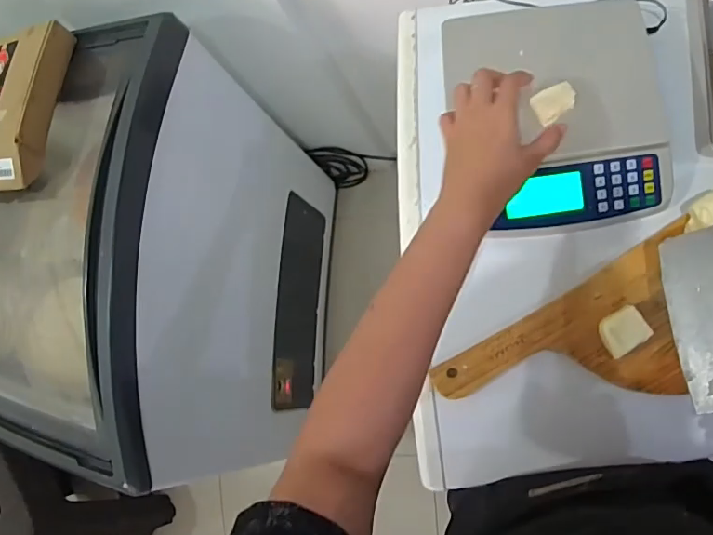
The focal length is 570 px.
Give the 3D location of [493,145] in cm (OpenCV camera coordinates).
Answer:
(10.5, -9.4, 42.7)

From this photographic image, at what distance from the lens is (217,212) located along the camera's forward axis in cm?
93.0

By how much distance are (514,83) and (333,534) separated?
37.4 cm

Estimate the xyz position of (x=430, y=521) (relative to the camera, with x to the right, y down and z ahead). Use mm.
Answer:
(57, 251, 525)

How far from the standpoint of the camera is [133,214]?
0.741 metres

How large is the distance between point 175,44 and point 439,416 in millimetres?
636

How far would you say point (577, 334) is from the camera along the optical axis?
506 mm

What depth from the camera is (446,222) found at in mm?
405

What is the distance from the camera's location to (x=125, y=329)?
73.1 centimetres

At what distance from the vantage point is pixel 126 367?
0.729 meters

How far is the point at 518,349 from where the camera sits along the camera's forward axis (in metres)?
0.524

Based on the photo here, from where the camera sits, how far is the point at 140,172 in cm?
74.8

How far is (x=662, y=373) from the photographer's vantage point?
1.566 ft

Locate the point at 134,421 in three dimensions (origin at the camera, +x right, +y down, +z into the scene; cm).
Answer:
(-32.3, 21.4, 74.0)

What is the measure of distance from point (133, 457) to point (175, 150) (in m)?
0.436
